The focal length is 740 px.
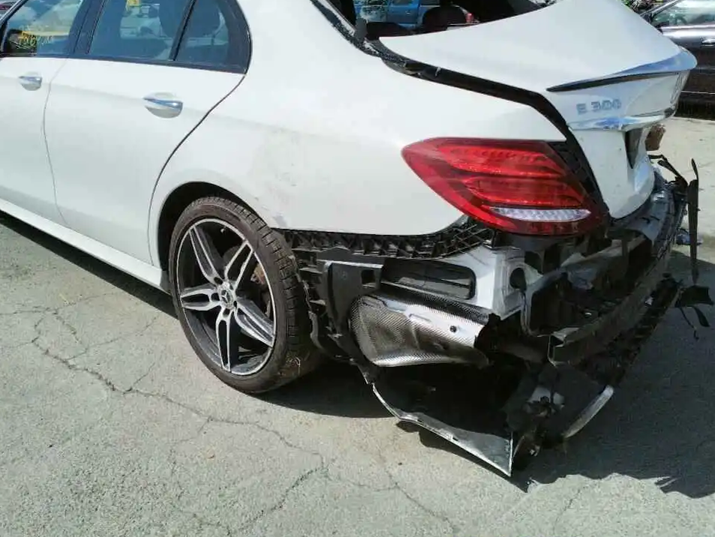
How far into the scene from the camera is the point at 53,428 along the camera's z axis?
279cm

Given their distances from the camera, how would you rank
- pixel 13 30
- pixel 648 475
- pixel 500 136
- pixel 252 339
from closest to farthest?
pixel 500 136 < pixel 648 475 < pixel 252 339 < pixel 13 30

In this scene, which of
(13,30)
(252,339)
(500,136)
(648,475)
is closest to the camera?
(500,136)

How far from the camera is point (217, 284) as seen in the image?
3.02 meters

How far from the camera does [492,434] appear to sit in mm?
2546

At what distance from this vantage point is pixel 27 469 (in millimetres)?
2561

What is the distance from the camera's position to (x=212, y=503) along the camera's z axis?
244 centimetres

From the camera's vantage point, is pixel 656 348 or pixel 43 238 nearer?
pixel 656 348

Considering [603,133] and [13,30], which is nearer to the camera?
[603,133]

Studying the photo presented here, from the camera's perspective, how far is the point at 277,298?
267cm

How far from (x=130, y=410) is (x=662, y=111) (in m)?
2.30

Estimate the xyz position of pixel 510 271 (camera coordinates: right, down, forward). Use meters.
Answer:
(0.45, 0.01, 2.21)

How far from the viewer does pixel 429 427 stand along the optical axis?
256cm

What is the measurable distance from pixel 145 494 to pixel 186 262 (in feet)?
3.36

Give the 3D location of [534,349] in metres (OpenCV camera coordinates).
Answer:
(0.53, 0.25, 2.28)

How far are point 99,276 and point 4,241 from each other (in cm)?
99

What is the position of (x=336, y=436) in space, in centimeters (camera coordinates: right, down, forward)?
(-8, 64, 282)

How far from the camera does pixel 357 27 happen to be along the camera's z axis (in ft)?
8.30

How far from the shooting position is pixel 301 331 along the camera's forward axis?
106 inches

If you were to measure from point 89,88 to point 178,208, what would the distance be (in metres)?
0.78

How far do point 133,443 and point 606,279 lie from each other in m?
1.80

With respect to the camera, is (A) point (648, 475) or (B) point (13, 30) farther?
(B) point (13, 30)

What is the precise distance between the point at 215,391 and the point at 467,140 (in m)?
1.58
